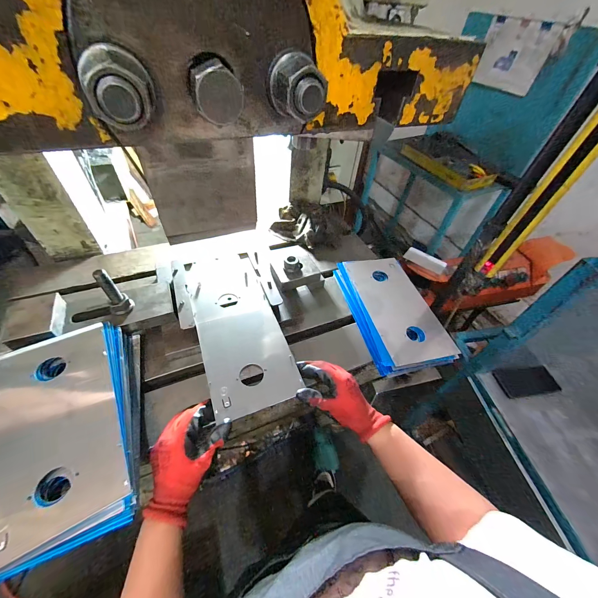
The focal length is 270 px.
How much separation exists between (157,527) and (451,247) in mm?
1930

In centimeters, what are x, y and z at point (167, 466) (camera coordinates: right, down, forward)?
(-17.4, 22.2, 35.4)

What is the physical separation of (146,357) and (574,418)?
3.435 ft

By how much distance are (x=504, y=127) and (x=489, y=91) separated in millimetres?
182

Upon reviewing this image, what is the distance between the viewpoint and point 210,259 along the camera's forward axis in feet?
2.057

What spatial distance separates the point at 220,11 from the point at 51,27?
0.287 ft

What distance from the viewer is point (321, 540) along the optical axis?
1.048ft

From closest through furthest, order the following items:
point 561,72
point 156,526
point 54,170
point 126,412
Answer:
point 156,526
point 126,412
point 54,170
point 561,72

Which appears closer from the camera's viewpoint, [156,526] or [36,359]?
[156,526]

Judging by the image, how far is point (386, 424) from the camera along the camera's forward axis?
42.9 cm

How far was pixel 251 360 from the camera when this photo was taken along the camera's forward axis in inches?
18.12

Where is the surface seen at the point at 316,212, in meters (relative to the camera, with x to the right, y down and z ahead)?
(0.052, -0.257, 0.795)

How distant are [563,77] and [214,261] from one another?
56.28 inches

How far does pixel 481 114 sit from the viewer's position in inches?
51.09

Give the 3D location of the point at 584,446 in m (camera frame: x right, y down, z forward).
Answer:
(0.712, 0.369, 0.669)

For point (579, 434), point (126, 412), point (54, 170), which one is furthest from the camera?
point (579, 434)

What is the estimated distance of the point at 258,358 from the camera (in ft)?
1.518

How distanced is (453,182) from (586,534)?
130.6 cm

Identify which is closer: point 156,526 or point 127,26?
point 127,26

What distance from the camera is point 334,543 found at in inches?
11.51

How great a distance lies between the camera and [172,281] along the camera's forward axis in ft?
1.847

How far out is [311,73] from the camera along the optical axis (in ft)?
0.555

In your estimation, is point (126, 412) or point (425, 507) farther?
point (126, 412)
